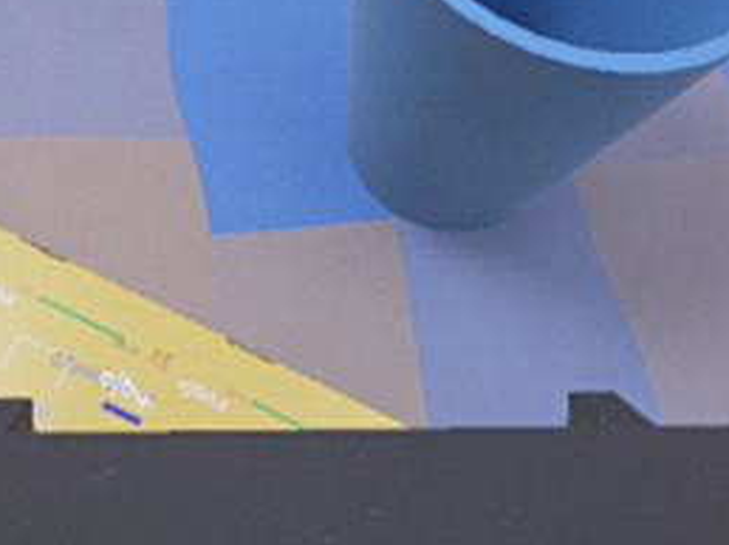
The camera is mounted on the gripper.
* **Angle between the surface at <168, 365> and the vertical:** 90°
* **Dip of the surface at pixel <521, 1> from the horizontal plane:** 83°
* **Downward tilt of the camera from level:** 69°
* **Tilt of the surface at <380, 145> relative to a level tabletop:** 83°
